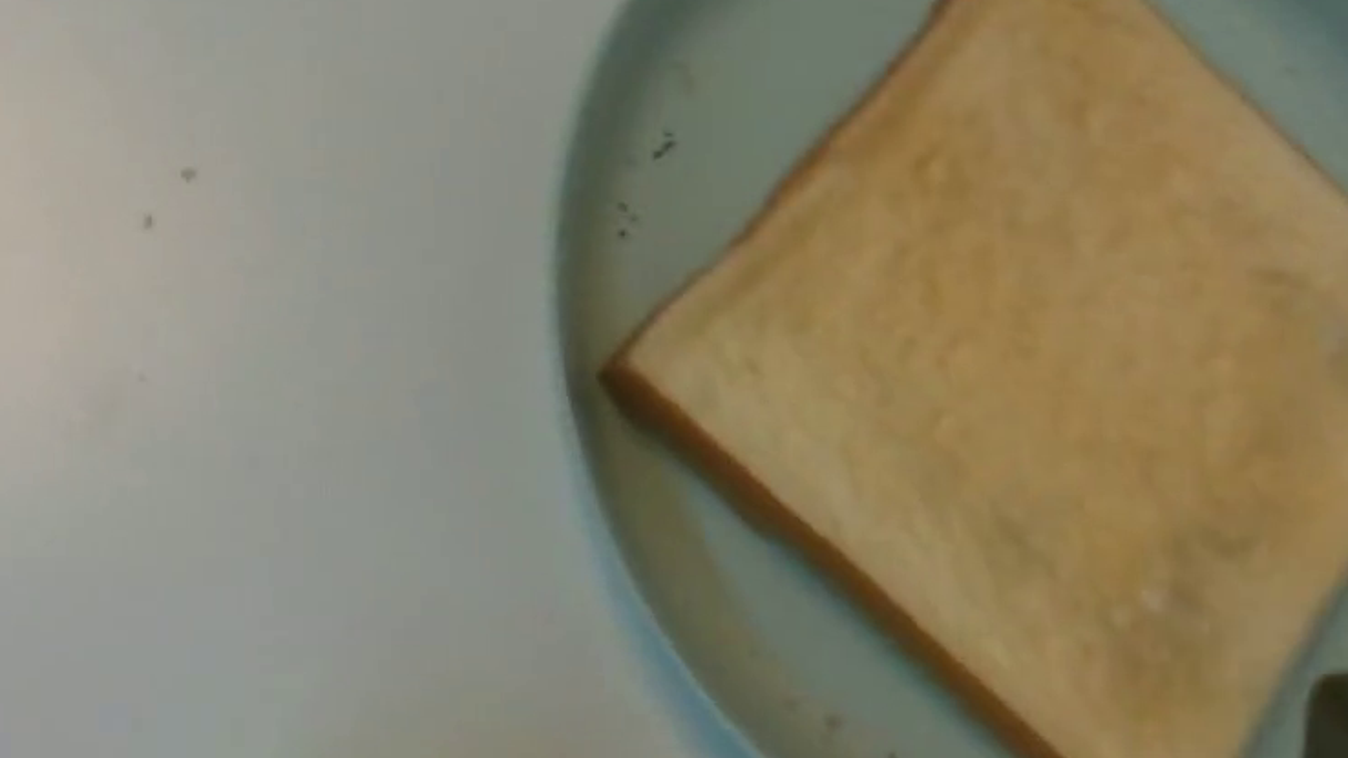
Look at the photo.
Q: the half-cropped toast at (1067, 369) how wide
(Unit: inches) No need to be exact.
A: 4 in.
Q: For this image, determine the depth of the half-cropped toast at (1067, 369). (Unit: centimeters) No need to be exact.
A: 26 cm.
